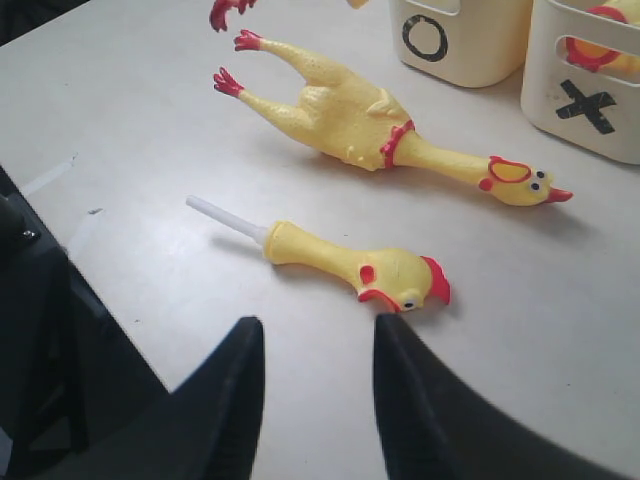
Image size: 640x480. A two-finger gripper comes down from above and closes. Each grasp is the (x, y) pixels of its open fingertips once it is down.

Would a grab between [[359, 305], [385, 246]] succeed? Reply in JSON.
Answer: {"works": false, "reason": "off_balance"}

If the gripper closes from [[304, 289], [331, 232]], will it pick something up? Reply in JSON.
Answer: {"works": true}

